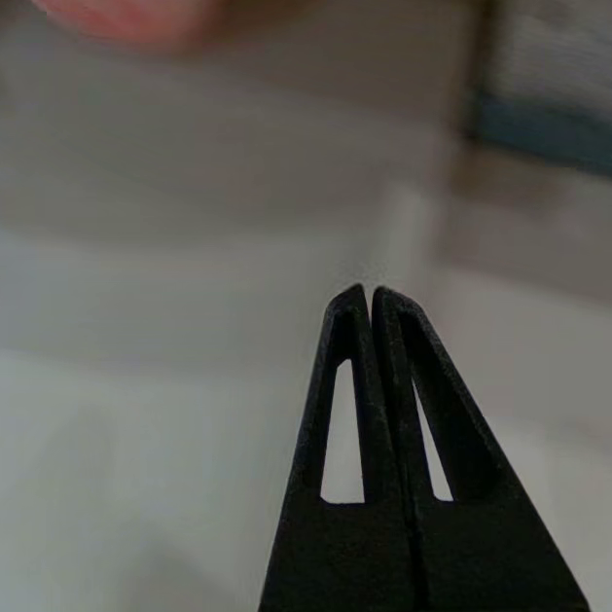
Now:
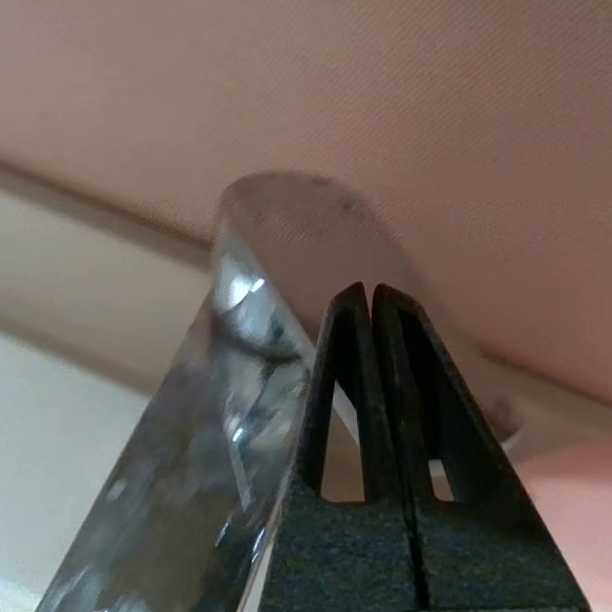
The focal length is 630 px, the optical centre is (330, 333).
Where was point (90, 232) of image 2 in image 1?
out of view
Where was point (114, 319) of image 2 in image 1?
out of view
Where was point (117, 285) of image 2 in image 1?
out of view
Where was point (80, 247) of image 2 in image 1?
out of view
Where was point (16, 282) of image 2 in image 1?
out of view
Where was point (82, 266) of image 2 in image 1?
out of view
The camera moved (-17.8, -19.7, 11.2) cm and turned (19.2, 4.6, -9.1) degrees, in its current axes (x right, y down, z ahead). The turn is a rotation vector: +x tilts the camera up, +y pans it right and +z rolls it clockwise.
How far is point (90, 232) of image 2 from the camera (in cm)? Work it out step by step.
Same point in image 1: out of view, so can't triangulate
Depth ~ 29.0 cm
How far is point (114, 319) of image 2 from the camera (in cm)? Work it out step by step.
Same point in image 1: out of view, so can't triangulate
Depth ~ 29.5 cm
